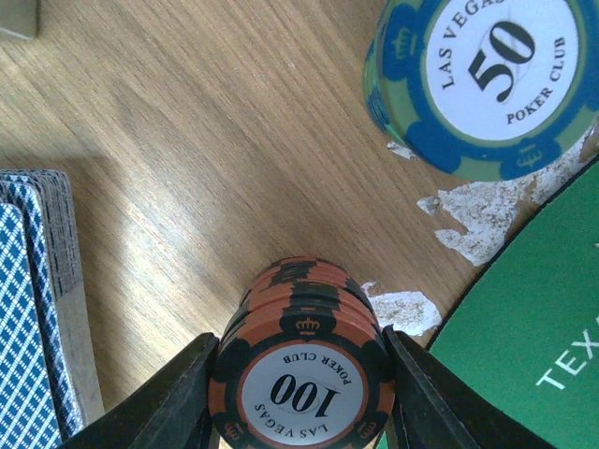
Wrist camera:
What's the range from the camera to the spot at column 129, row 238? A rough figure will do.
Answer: It's about 0.11 metres away.
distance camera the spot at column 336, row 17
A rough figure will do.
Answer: That's 0.10 metres.
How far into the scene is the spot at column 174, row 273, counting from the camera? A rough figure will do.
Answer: The depth is 0.11 metres.
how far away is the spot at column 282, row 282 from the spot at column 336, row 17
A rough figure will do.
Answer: approx 0.07 metres
